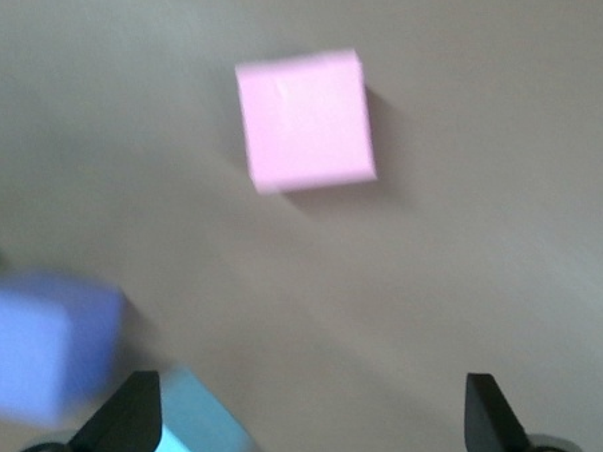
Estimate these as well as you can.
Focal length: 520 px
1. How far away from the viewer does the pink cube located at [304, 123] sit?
I'd estimate 267 millimeters.
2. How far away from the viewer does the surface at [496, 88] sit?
I'd estimate 308 millimeters.
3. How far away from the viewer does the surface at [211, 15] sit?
I'd estimate 324 millimeters.
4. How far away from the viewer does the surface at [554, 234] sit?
I'd estimate 311 millimeters.
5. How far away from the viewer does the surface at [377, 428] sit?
I'd estimate 333 millimeters.
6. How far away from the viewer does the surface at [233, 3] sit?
I'd estimate 322 millimeters.
